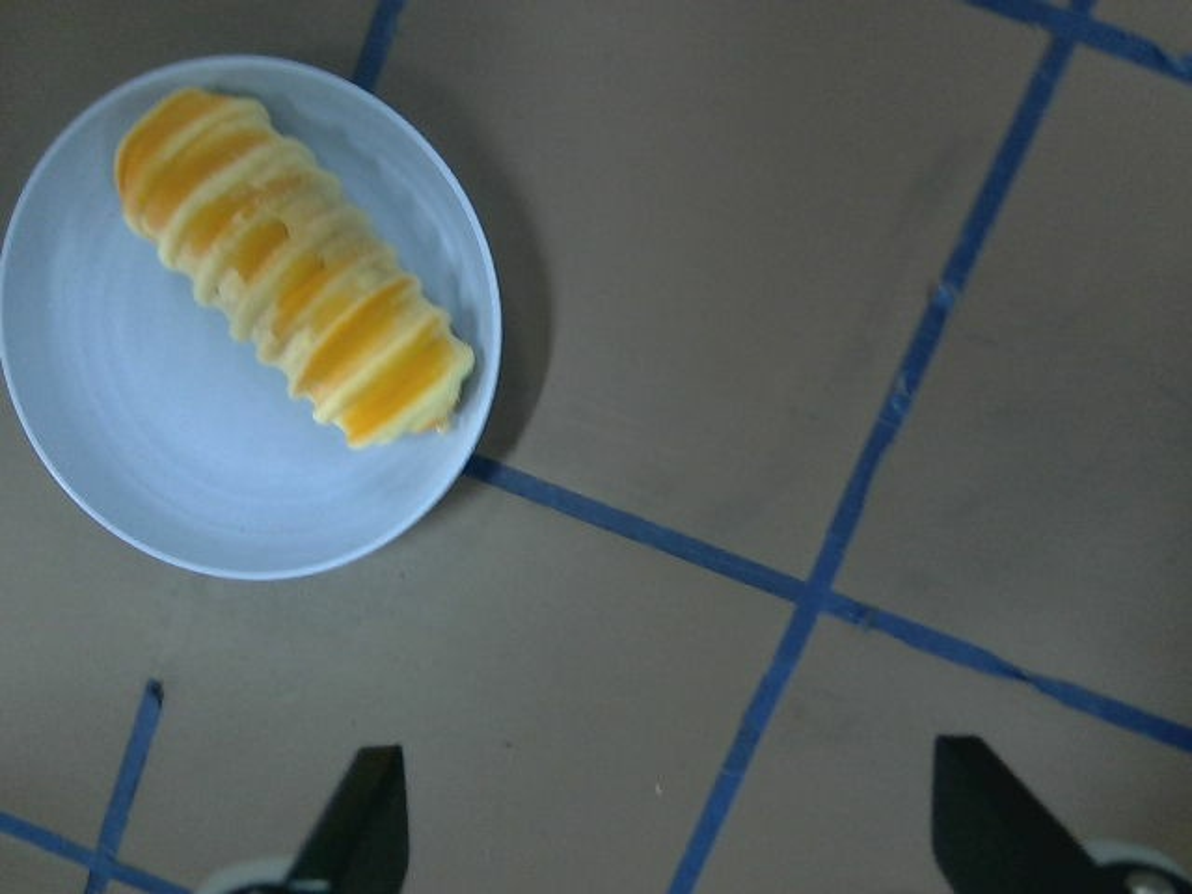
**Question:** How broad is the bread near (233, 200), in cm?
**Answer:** 6.5 centimetres

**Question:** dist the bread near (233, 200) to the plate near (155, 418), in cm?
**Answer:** 10.8 centimetres

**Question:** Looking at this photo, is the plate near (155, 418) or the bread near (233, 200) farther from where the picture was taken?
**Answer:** the plate

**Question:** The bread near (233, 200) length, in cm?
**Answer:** 15.5 centimetres

